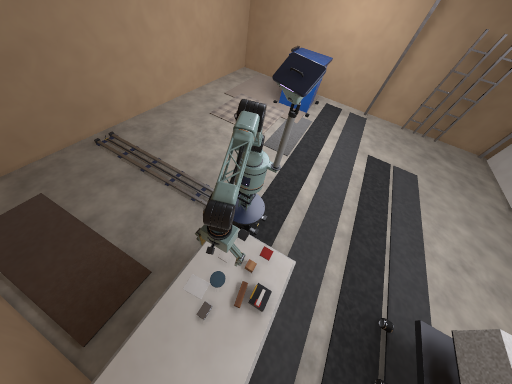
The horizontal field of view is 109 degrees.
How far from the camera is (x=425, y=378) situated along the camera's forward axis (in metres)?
1.266

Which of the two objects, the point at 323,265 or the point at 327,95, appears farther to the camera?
the point at 327,95

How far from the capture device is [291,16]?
441.5 centimetres

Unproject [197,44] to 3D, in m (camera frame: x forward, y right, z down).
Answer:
(3.821, -1.211, -3.054)

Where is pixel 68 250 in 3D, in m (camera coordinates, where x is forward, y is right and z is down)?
(1.826, -1.855, 0.579)

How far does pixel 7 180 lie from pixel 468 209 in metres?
6.690

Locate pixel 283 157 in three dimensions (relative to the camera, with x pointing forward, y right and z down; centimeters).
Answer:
(326.6, 48.7, -61.1)

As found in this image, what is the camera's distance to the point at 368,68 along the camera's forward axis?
435.8cm

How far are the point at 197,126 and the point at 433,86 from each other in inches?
201.93

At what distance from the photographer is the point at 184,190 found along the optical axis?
2.461m

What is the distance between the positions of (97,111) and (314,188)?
3.527 metres

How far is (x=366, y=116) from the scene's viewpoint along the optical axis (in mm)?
4826

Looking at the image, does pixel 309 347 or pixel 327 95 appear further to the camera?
pixel 327 95

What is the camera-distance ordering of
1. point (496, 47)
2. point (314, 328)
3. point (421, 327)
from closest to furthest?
1. point (421, 327)
2. point (314, 328)
3. point (496, 47)

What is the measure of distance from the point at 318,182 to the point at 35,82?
3.826 meters

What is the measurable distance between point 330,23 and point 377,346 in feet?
19.093

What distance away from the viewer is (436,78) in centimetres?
394.2

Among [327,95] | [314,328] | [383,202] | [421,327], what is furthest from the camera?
[327,95]

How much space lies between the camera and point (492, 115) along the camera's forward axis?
153.59 inches

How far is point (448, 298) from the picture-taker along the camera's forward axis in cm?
213.4

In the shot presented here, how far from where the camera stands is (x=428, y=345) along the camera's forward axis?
1391 millimetres

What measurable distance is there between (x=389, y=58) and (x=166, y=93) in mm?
4867

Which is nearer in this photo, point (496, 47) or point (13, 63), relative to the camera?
point (13, 63)
